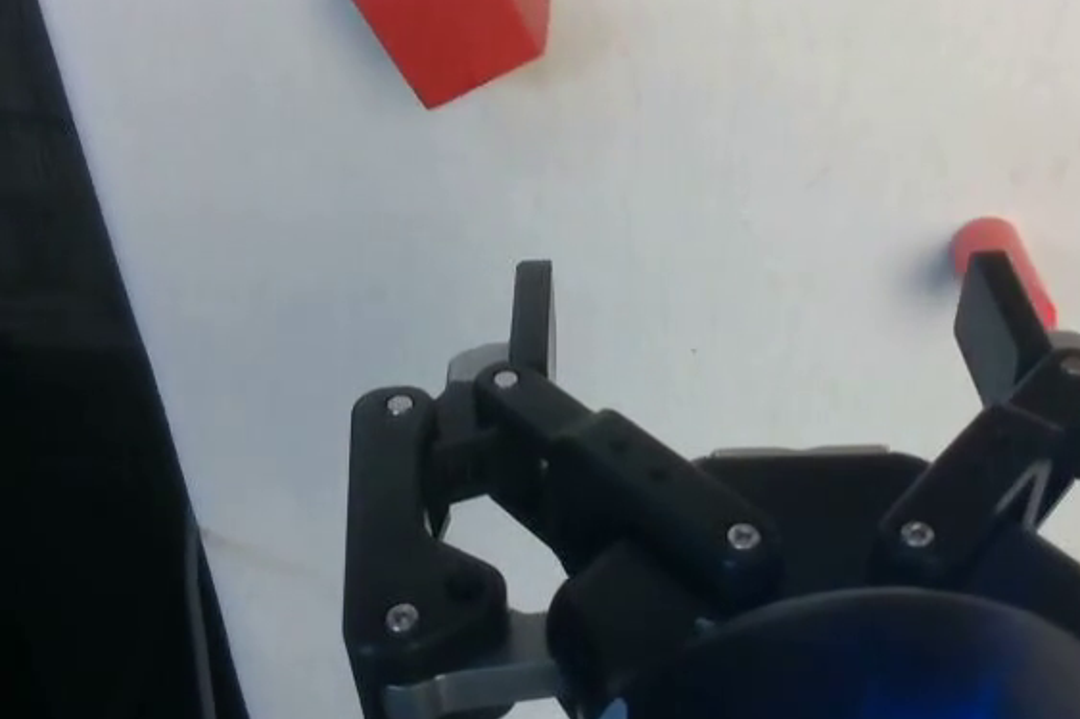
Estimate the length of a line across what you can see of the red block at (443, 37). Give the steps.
Physical size ≈ 5.8 cm
Endpoints: (376, 37), (547, 37)
Size in pixels = 547 - 376 = 171 px
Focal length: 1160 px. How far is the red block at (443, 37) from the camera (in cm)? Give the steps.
Distance from the camera = focal length × physical size / size in pixels = 1160 × 5.8 / 171 = 39.3 cm
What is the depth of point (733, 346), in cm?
54.9
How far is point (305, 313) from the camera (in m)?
0.541
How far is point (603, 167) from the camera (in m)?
0.490
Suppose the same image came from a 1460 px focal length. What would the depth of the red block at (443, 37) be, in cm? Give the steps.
Distance from the camera = focal length × physical size / size in pixels = 1460 × 5.8 / 171 = 49.5 cm
